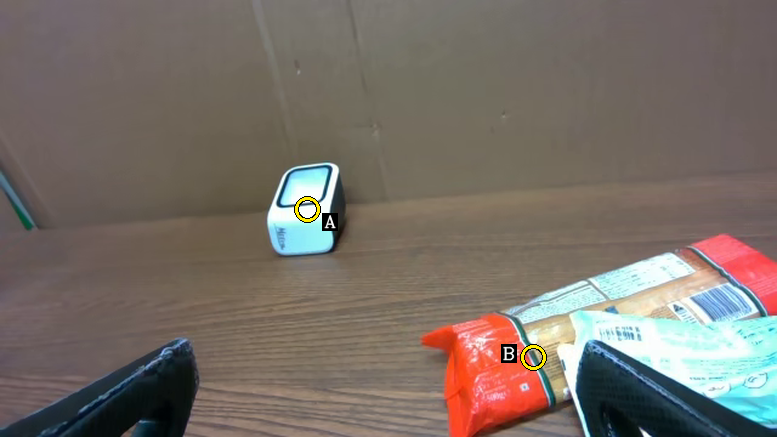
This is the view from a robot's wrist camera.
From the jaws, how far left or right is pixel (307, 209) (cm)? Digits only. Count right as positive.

-10.4

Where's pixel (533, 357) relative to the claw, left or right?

right

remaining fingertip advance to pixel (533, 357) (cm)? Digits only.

13.8

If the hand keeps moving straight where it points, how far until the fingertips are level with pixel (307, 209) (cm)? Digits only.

40.1

